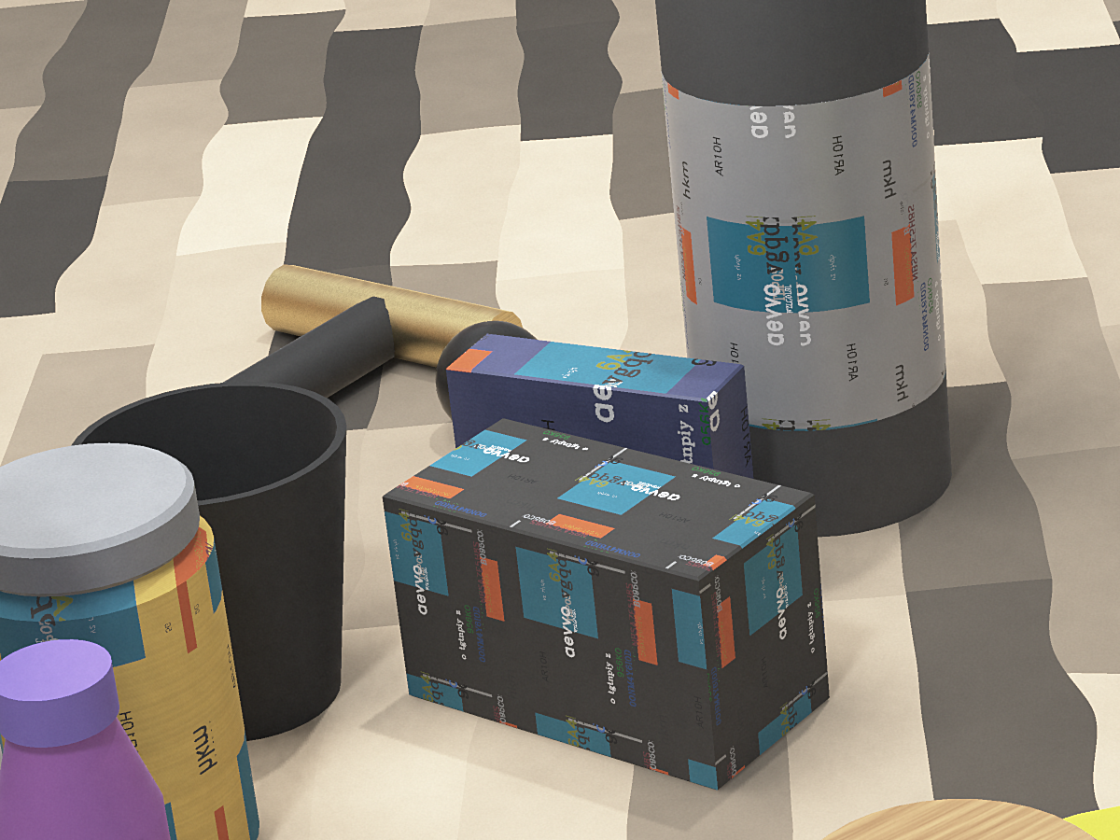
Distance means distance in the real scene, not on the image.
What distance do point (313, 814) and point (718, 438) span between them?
0.182 m

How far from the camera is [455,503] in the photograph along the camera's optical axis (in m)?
1.037

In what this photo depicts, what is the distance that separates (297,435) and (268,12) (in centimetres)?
67.0

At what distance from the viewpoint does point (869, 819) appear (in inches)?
29.59

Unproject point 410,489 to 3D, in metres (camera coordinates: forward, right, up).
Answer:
(1.048, -0.046, -0.021)

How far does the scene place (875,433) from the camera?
3.722 feet

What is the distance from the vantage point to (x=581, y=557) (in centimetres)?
100.4

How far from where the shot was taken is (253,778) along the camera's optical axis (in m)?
1.042

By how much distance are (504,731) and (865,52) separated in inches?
9.56

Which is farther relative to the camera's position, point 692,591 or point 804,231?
point 804,231

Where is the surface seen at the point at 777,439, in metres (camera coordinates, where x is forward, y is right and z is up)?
(1.136, 0.073, -0.006)

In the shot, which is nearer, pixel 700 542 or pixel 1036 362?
pixel 700 542

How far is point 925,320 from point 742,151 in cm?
9.2

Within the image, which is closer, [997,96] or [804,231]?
[804,231]

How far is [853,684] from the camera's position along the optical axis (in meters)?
1.058

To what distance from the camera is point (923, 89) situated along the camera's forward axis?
1107 mm

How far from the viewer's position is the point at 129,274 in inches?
55.89

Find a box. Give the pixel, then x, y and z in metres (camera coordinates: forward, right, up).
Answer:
[610, 599], at (1.004, 0.015, -0.053)
